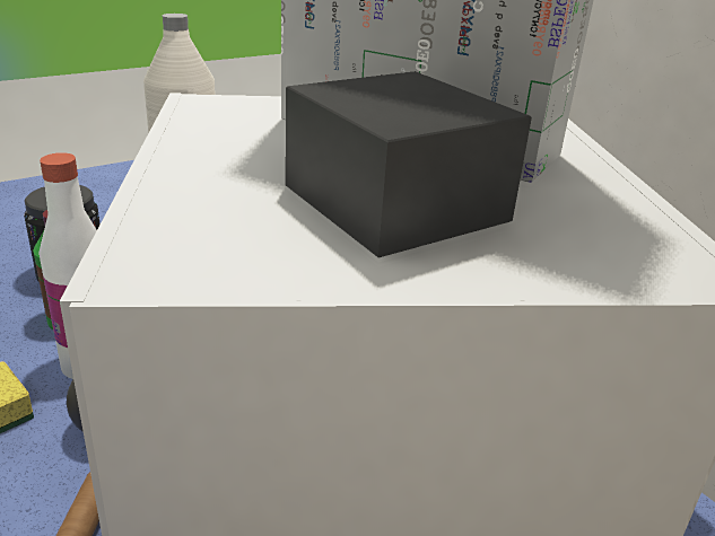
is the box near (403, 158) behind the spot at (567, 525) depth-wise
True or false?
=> False
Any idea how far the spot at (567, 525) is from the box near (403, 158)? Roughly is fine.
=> About 0.22 m, straight-line.
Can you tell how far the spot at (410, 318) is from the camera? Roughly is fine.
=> 0.29 m.
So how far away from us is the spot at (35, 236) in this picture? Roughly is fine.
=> It's roughly 0.78 m from the lens.
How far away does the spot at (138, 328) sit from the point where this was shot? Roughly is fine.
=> Maybe 0.28 m.
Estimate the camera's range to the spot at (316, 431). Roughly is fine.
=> That's 0.32 m.
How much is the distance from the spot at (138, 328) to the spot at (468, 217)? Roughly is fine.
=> ~0.17 m
